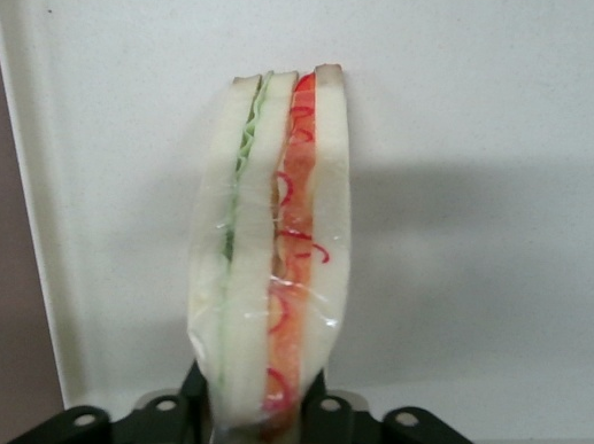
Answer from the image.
[request] What direction, left or right, puts the gripper in line with the tray at pixel (499, 118)? Tell me briefly.
[reply] Right.
[request] What is the two-direction offset between the gripper axis and the sandwich at pixel (270, 290)? Tell me briefly.
[reply] Correction is 0.5 cm right and 4.0 cm up.
[request] How far into the scene is the sandwich at pixel (270, 290), counting from the camera? Tell me briefly.
[reply] 12.5 cm or so.
[request] After going 7.8 cm forward, am I still short of the tray at pixel (499, 118)?
[reply] No.
[request] Wrist camera view: which way, up or down, to aim the gripper at the tray at pixel (499, 118)? Tell me briefly.
[reply] Needs to go up.
